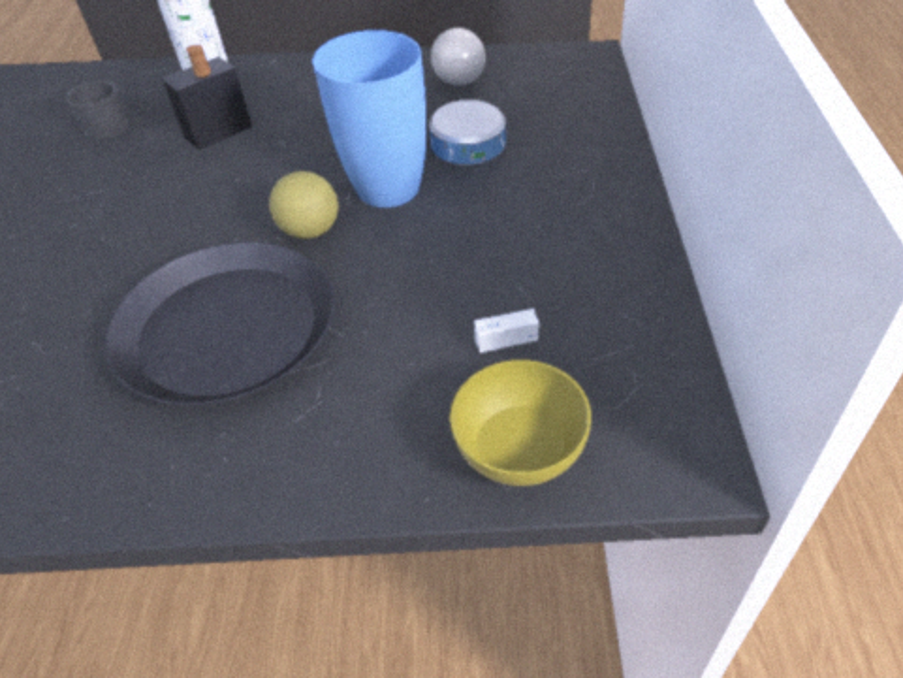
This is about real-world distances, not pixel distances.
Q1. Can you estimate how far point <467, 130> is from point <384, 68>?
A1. 111 mm

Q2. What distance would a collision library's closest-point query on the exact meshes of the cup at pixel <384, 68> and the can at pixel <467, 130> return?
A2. 31 mm

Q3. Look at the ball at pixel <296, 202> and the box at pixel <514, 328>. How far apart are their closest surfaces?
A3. 196 mm

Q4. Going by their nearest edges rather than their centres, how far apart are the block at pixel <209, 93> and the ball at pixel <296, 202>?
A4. 179 mm

